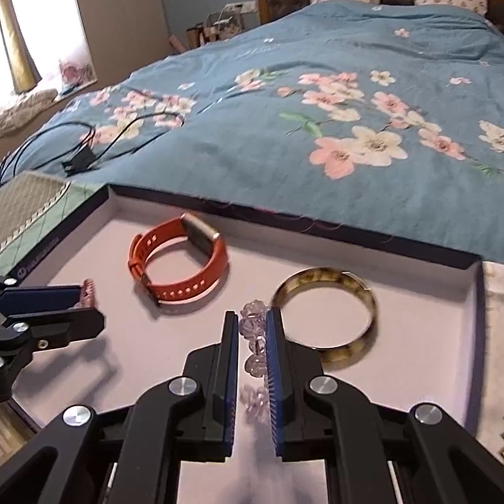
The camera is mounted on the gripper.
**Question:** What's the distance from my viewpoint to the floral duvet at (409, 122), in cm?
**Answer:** About 52.1 centimeters

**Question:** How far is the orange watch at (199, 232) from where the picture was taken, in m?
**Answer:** About 0.228 meters

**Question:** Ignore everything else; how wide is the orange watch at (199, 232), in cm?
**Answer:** About 6.1 centimeters

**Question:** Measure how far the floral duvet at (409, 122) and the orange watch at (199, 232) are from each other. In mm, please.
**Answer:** About 469 millimeters

